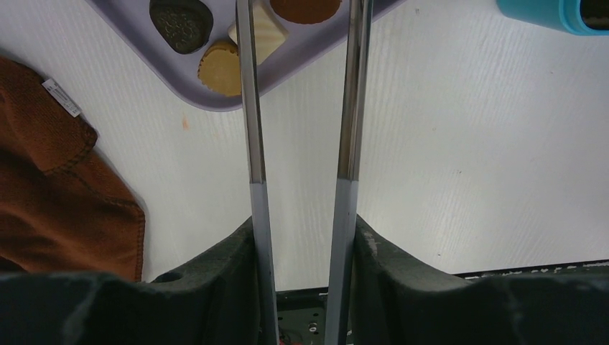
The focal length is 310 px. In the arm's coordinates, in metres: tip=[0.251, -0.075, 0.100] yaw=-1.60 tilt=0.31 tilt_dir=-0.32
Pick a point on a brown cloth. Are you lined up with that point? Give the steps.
Brown cloth: pixel (70, 211)
Spot straight below the gripper: (294, 130)
Offset right in the image ≈ -0.164 m
Offset up in the image ≈ -0.045 m
Image right, in the arm's axes = (cos(yaw), sin(yaw)) = (cos(-1.60), sin(-1.60)) = (-0.029, -1.000)
Image up, in the arm's axes = (-sin(yaw), cos(yaw)) = (1.000, -0.029)
Move = offset right × image right + offset up × image up = -0.164 × (-0.029, -1.000) + (-0.045) × (1.000, -0.029) = (-0.040, 0.165) m
New position = tip + move = (0.251, -0.075) + (-0.040, 0.165) = (0.211, 0.090) m
Distance to move = √((-0.040)² + 0.165²) = 0.170 m
Lined up (within 0.02 m)? 0.170 ≥ 0.02, so no
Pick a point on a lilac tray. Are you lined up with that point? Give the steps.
Lilac tray: pixel (314, 39)
Spot straight below the gripper: (294, 130)
Offset right in the image ≈ 0.013 m
Offset up in the image ≈ 0.063 m
Image right, in the arm's axes = (cos(yaw), sin(yaw)) = (cos(-1.60), sin(-1.60)) = (-0.029, -1.000)
Image up, in the arm's axes = (-sin(yaw), cos(yaw)) = (1.000, -0.029)
Move = offset right × image right + offset up × image up = 0.013 × (-0.029, -1.000) + 0.063 × (1.000, -0.029) = (0.063, -0.015) m
New position = tip + move = (0.251, -0.075) + (0.063, -0.015) = (0.314, -0.090) m
Distance to move = √(0.063² + (-0.015)²) = 0.065 m
Lined up (within 0.02 m)? 0.065 ≥ 0.02, so no
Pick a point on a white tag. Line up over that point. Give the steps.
White tag: pixel (52, 86)
Spot straight below the gripper: (294, 130)
Offset right in the image ≈ -0.146 m
Offset up in the image ≈ 0.041 m
Image right, in the arm's axes = (cos(yaw), sin(yaw)) = (cos(-1.60), sin(-1.60)) = (-0.029, -1.000)
Image up, in the arm's axes = (-sin(yaw), cos(yaw)) = (1.000, -0.029)
Move = offset right × image right + offset up × image up = -0.146 × (-0.029, -1.000) + 0.041 × (1.000, -0.029) = (0.045, 0.145) m
New position = tip + move = (0.251, -0.075) + (0.045, 0.145) = (0.296, 0.070) m
Distance to move = √(0.045² + 0.145²) = 0.152 m
Already lined up (within 0.02 m)? 0.152 ≥ 0.02, so no
